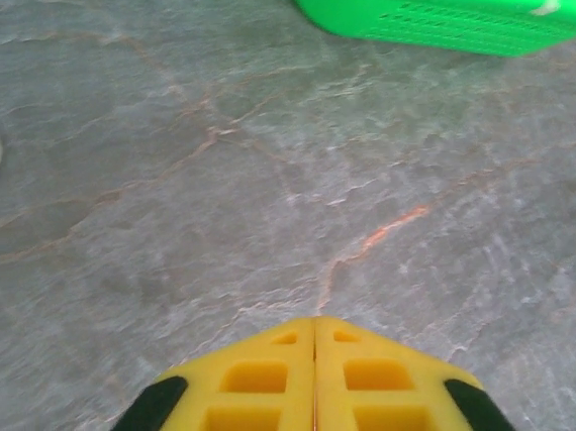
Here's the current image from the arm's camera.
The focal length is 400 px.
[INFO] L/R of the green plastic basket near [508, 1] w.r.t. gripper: Right.
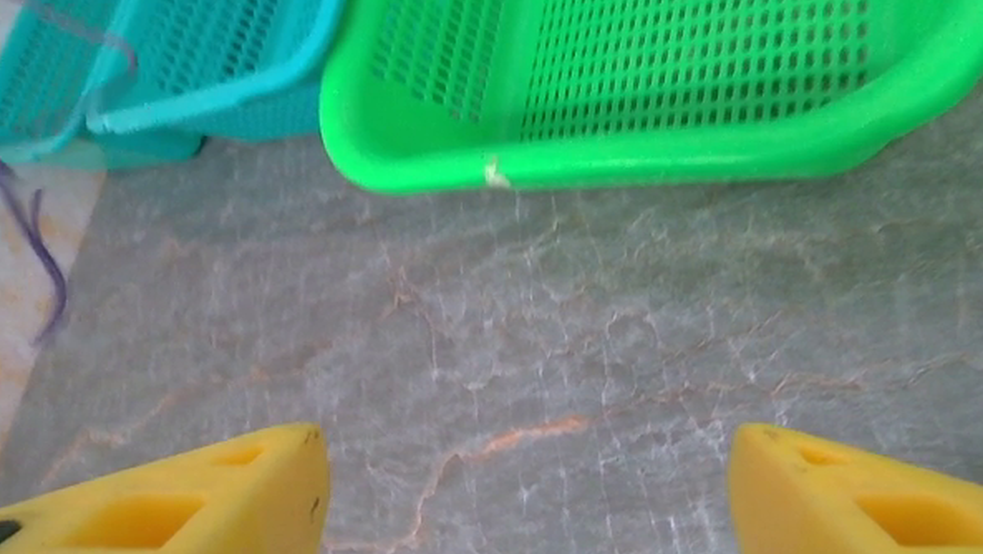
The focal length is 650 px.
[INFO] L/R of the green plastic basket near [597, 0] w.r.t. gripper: Right.
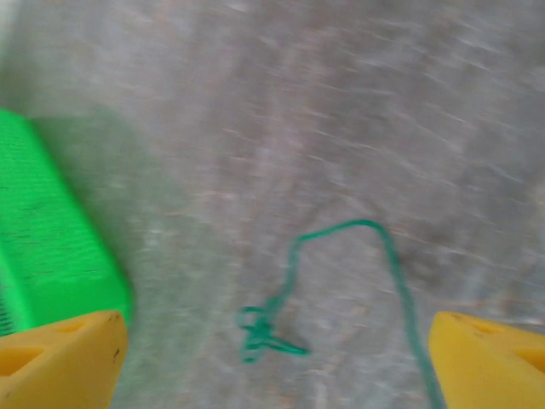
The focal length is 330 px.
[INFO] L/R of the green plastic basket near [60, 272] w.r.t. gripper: Left.
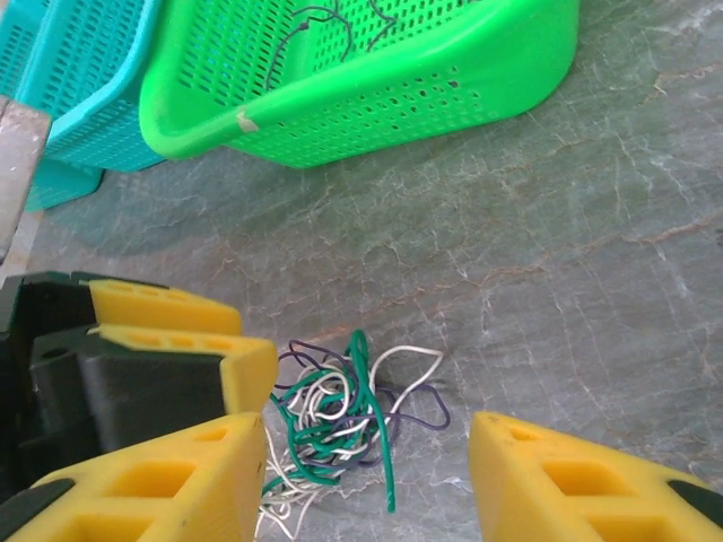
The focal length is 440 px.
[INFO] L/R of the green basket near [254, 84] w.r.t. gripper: Left.
